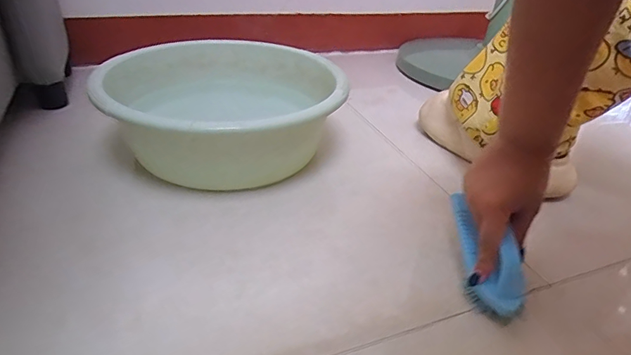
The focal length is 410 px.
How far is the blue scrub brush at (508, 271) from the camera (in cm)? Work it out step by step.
Opposite edges: (463, 194), (484, 313)
Real size across the view: about 12.2 cm
Size in the image = sqrt((484 - 463)^2 + (313 - 194)^2) = 121 px
Distance = focal length * real size / size in the image = 410 * 12.2 / 121 = 41.3 cm
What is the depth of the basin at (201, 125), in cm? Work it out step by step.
Opposite edges: (86, 92), (349, 92)
Real size across the view: about 39.2 cm
Size in the image = 349 - 86 = 263 px
Distance = focal length * real size / size in the image = 410 * 39.2 / 263 = 61.1 cm
